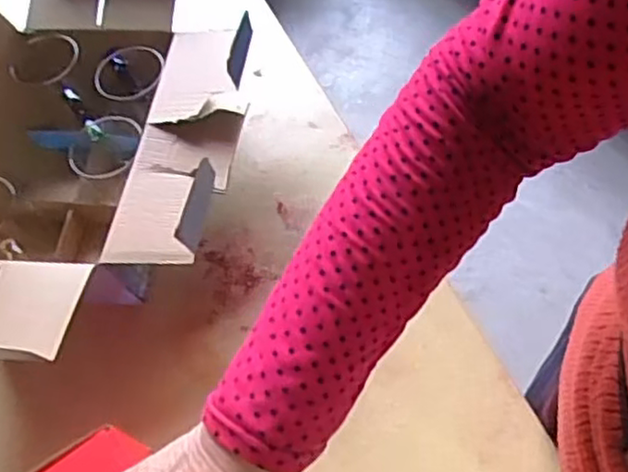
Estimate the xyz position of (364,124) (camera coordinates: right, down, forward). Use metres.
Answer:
(0.134, -0.288, 1.701)

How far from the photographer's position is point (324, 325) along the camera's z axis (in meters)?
0.350

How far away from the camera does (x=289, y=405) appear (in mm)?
348

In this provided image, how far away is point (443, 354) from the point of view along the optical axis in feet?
2.184

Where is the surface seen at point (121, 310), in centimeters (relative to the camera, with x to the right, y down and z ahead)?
(-19.7, 7.6, 73.8)

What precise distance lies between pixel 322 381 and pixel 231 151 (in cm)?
42.7

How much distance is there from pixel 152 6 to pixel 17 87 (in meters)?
0.178

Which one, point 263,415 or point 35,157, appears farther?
point 35,157

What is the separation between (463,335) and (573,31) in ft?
1.442

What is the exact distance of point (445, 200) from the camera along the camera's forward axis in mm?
347

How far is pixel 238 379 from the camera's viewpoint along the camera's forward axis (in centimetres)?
36.3

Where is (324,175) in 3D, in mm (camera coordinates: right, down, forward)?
(15, -74, 802)

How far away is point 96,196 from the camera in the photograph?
0.780 metres

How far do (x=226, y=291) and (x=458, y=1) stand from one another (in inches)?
54.22

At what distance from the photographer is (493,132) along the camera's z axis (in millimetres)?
340

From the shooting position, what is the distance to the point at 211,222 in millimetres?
781

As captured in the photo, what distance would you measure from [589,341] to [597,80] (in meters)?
0.201

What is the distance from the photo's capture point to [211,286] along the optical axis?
0.750m

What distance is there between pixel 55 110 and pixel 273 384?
61.4cm
